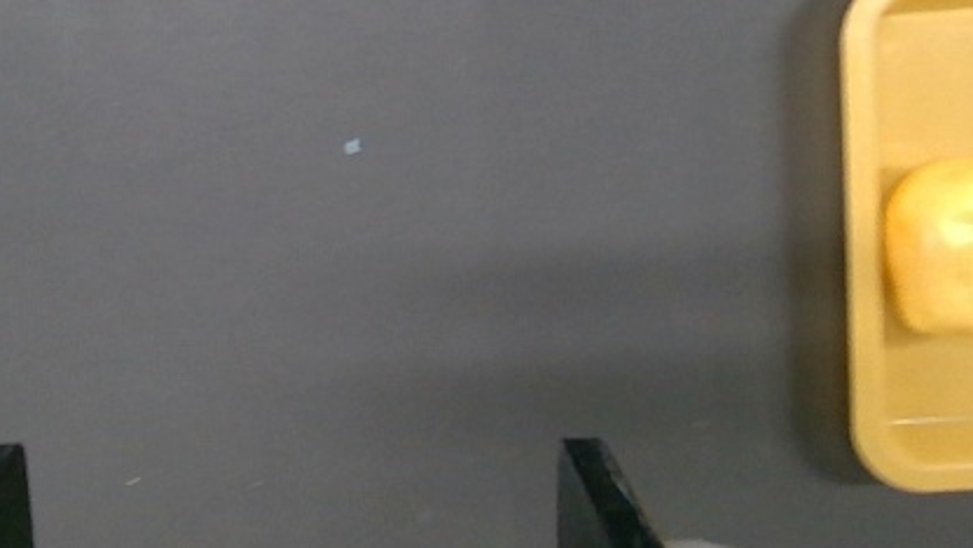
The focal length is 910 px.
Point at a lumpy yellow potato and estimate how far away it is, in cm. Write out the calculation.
Pixel: (967, 270)
Edges: (965, 160), (965, 333)
Apparent span = 333 − 160 = 173 px
True span ≈ 8.2 cm
Depth = focal length × true span / apparent span = 910 × 8.2 / 173 = 43.1 cm
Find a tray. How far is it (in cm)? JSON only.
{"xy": [967, 55], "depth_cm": 45.2}
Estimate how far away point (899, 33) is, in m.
0.452
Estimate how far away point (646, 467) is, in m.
0.476
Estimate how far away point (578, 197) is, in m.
0.467
